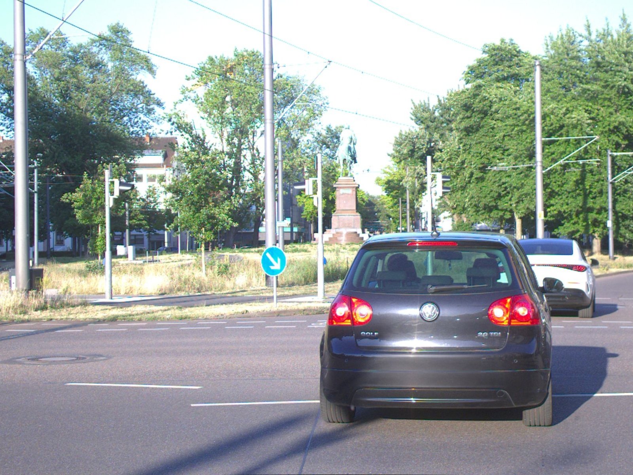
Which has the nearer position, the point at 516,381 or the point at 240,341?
the point at 516,381

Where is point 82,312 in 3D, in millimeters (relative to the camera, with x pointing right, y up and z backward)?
(-4755, -1512, -27600)

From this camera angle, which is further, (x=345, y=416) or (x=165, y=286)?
(x=165, y=286)

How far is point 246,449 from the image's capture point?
931cm

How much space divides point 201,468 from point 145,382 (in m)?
5.16

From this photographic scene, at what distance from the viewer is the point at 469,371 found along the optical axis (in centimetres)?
916

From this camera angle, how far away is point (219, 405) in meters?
11.7

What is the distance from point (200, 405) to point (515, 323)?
10.8ft

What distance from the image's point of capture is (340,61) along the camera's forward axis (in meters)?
42.3

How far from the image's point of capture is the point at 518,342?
30.2ft

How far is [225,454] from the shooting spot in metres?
9.06

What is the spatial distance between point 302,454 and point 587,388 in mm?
4540

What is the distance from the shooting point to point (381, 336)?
9.38 meters

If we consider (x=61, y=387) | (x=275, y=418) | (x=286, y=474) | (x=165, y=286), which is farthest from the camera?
(x=165, y=286)

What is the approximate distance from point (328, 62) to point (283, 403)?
31473 mm

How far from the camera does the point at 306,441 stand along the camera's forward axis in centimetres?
954

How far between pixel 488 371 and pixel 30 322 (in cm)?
1634

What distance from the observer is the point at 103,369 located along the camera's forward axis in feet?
49.2

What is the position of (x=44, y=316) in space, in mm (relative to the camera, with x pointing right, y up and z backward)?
(-5205, -1505, -26035)

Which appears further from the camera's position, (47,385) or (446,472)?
(47,385)

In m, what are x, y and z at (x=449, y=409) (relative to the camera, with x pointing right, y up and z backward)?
(0.90, -1.16, -9.19)

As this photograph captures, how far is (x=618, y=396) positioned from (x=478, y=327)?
326 centimetres

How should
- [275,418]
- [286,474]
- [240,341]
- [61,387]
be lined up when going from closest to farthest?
[286,474] < [275,418] < [61,387] < [240,341]
